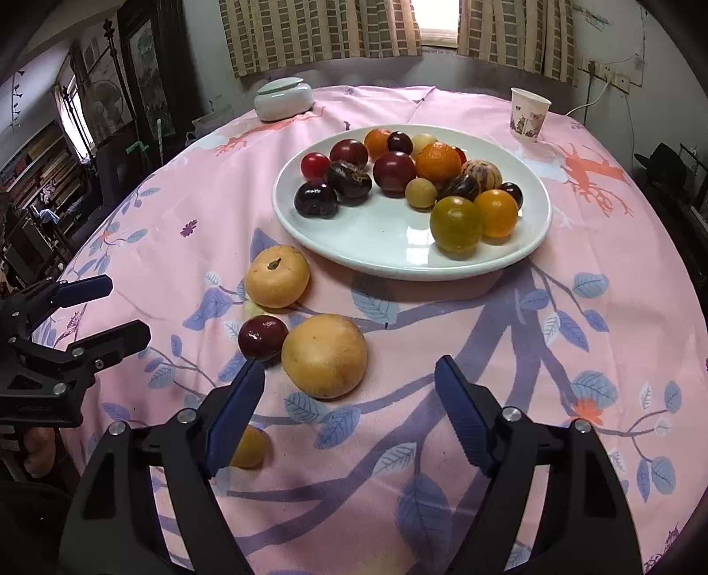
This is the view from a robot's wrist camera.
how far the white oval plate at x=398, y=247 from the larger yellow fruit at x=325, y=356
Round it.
~4 inches

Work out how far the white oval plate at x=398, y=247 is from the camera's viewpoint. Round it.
8 inches or so.

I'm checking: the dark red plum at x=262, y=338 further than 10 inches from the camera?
no

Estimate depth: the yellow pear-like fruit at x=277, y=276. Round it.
Approximately 7 inches.

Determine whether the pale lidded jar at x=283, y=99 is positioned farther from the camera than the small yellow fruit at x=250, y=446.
yes

